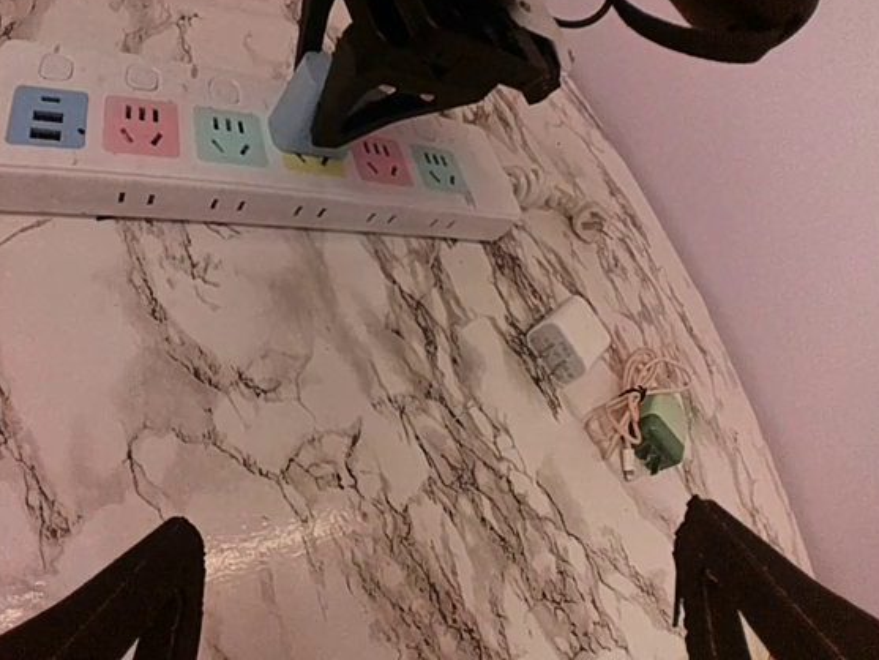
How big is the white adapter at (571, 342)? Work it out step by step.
Actual size ≈ 4.0 cm
Endpoints: (549, 315), (591, 366)
Size in the image = √((591 - 549)² + (366 - 315)²) = 66 px
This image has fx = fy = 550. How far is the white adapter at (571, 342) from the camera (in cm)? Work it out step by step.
Distance from the camera = focal length · actual size / size in the image = 550 · 4.0 / 66 = 33.3 cm
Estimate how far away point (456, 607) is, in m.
0.211
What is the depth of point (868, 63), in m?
0.394
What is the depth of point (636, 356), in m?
0.388
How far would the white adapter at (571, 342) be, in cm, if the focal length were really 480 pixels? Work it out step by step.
Distance from the camera = focal length · actual size / size in the image = 480 · 4.0 / 66 = 29.1 cm
